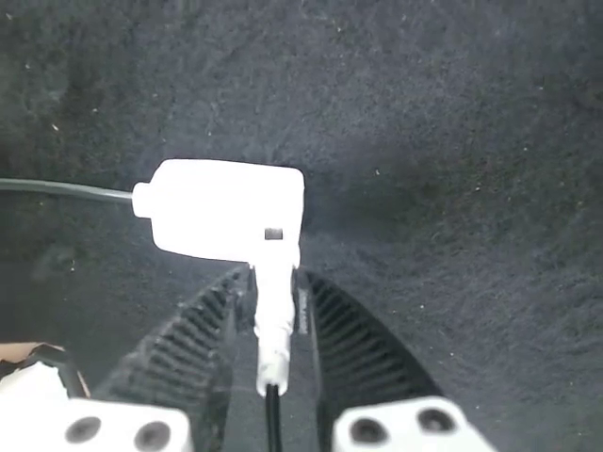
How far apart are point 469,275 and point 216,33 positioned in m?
0.126

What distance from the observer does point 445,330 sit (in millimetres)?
185

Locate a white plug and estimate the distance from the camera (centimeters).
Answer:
(274, 314), 12.1 centimeters

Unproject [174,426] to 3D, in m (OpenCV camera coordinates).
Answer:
(-0.021, 0.035, 0.073)

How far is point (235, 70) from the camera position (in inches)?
5.06

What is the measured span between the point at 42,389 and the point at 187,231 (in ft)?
0.404

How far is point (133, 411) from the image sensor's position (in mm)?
76

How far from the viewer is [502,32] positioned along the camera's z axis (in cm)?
12.0

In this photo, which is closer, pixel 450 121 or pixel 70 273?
pixel 450 121

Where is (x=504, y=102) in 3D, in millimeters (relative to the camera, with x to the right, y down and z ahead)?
(63, -36, 131)

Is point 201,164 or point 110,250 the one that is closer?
point 201,164

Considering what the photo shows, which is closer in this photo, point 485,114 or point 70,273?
point 485,114

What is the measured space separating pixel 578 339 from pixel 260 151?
0.159 m

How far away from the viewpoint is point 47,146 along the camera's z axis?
14.5 cm

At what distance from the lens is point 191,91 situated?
0.133 meters

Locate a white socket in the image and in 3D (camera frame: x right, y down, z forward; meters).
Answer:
(221, 210), at (-0.024, -0.003, 0.138)

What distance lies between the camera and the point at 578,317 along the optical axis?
7.02 inches

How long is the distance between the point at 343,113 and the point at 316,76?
0.047 ft

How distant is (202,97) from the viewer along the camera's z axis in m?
0.133
